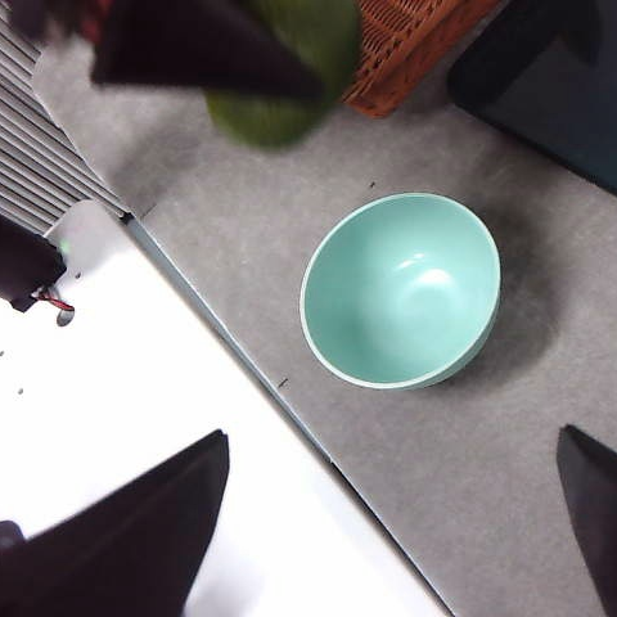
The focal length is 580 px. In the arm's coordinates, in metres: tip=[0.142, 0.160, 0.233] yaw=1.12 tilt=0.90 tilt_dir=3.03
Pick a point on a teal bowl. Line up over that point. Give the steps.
Teal bowl: at (401, 292)
Going straight down, the gripper lands at: (549, 536)
Error right in the image ~ -0.076 m
Error up in the image ~ 0.149 m
Image right, in the arm's axes = (cos(yaw), sin(yaw)) = (cos(1.12), sin(1.12)) = (0.436, 0.900)
Image up, in the arm's axes = (-sin(yaw), cos(yaw)) = (-0.900, 0.436)
Move = error right * image right + error up * image up = -0.076 * (0.436, 0.900) + 0.149 * (-0.900, 0.436) = (-0.167, -0.003) m
Target = tip + move = (0.142, 0.160) + (-0.167, -0.003) = (-0.025, 0.157) m
Length of the move = sqrt((-0.167)**2 + (-0.003)**2) = 0.167 m
Already lined up (within 0.02 m)? 0.167 >= 0.02, so no
